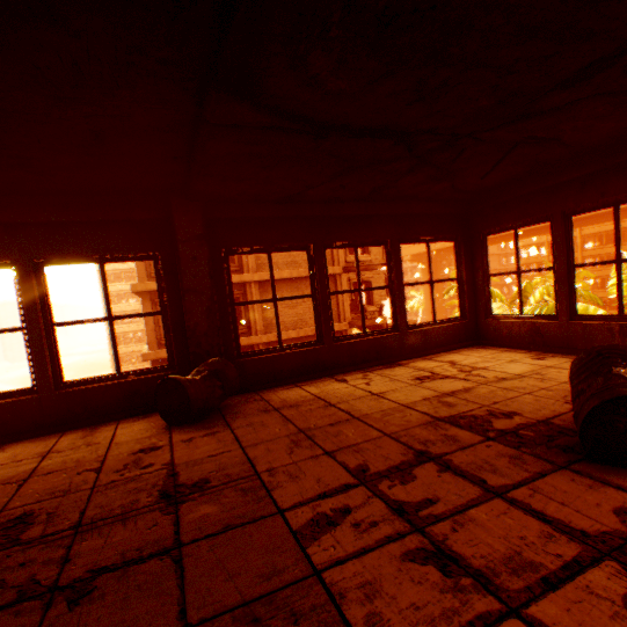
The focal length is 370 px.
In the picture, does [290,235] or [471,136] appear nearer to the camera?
[471,136]

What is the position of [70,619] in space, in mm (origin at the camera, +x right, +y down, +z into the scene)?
(-1020, 1286, 1534)

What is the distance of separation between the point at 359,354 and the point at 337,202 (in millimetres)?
2350

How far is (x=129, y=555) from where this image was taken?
1.90 m

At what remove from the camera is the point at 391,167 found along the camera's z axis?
4170mm

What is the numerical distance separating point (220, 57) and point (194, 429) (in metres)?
3.19

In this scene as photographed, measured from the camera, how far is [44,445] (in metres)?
3.85

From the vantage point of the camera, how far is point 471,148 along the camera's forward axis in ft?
13.1

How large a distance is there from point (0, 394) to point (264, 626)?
4414mm

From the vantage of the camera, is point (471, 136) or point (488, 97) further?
point (471, 136)

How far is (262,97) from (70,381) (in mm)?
3948

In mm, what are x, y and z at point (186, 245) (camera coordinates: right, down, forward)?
(-1599, -849, 4731)

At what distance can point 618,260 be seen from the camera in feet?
15.2

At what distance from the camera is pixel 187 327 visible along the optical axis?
488 cm

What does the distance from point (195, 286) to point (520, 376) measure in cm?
414

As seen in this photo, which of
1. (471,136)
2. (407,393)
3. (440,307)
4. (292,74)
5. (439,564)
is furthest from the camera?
(440,307)

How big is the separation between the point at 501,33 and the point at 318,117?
1.32 meters

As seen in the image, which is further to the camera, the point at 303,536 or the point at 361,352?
the point at 361,352

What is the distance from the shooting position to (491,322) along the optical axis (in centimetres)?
647

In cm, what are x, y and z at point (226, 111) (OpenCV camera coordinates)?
(-60, -140, 265)

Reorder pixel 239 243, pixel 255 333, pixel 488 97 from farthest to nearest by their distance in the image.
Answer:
pixel 255 333
pixel 239 243
pixel 488 97

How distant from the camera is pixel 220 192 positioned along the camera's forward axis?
4.46 metres

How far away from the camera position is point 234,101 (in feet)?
8.30
